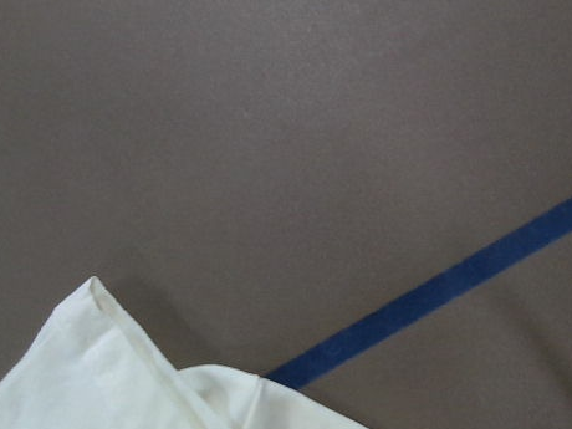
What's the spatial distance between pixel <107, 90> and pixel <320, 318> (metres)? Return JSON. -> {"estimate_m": 0.118}
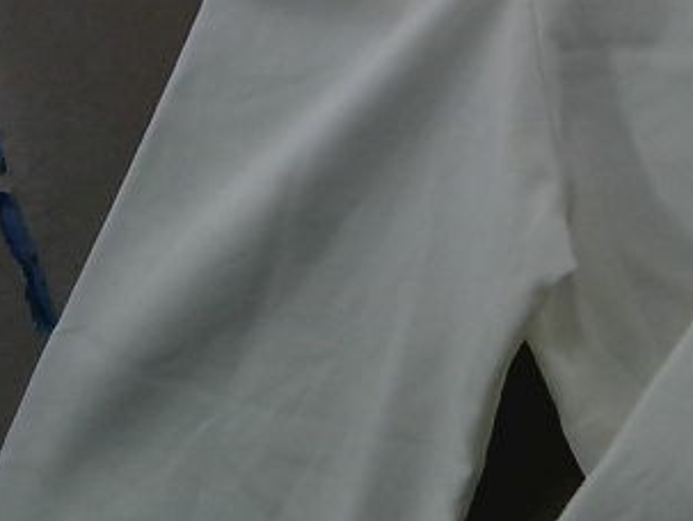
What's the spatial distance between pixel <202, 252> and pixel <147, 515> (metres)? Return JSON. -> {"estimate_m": 0.078}
